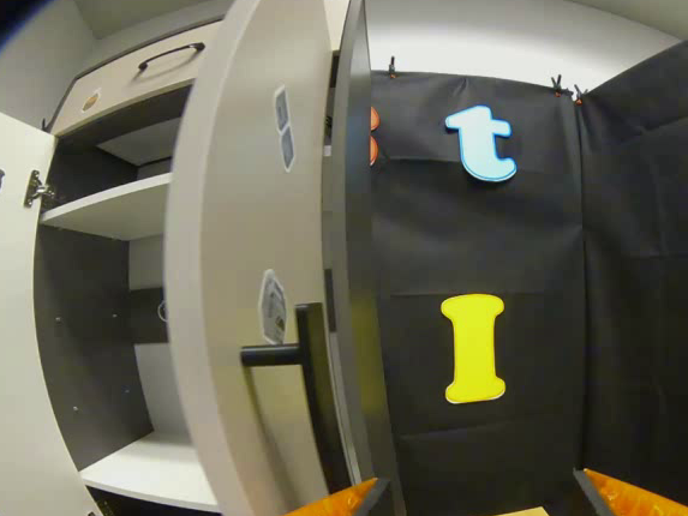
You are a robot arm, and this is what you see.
Between the handle near (315,377) and point (423,41), the one closer to the camera is the handle near (315,377).
Measured point to point, point (492,75) and point (476,90) are 15.9 centimetres apart.
Of point (264,313) and point (492,75), the one farther from the camera is point (492,75).
The distance from point (418,120) to the handle near (315,377) is 106.8 centimetres.
